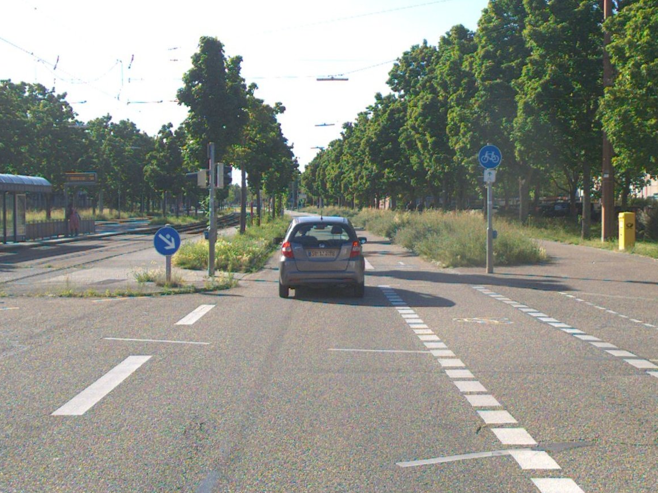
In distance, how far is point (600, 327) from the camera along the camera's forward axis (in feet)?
42.5

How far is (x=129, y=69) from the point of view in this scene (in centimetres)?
3716

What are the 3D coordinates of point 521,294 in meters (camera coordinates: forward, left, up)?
(18.56, -3.90, -0.92)

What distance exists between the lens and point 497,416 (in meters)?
7.25

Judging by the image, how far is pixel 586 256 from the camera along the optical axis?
92.9 ft

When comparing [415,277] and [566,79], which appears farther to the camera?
[566,79]

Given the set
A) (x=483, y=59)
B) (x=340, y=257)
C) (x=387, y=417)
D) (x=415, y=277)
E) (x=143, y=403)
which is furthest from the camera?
(x=483, y=59)

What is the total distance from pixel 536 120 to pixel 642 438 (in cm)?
3271

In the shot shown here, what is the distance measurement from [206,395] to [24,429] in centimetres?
175

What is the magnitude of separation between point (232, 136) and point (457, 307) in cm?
1516

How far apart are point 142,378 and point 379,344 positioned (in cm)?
341

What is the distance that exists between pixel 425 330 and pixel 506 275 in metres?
10.6

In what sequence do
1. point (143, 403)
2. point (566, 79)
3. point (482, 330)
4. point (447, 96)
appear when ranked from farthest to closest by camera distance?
point (447, 96) → point (566, 79) → point (482, 330) → point (143, 403)

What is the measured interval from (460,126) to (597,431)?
46.8 meters

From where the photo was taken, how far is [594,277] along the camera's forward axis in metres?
22.1

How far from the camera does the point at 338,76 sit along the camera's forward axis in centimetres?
4637

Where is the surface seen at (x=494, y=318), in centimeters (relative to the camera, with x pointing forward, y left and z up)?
(1420, -256, -105)

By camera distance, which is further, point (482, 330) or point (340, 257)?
point (340, 257)

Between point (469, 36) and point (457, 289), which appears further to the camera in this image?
point (469, 36)

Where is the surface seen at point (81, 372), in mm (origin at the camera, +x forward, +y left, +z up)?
(9386, 2478, -1204)

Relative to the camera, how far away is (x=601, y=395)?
8.11 metres

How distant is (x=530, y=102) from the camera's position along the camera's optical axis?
128ft

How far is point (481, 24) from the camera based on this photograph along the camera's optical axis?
61.1 metres
